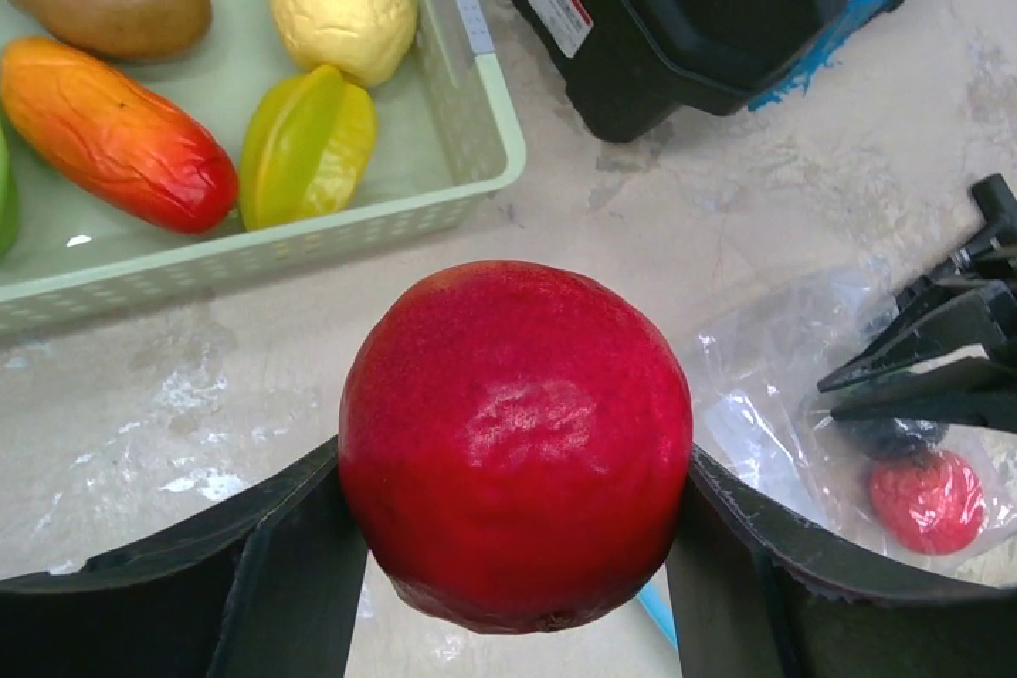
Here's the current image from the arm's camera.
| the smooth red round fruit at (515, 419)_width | 6.3 cm. |
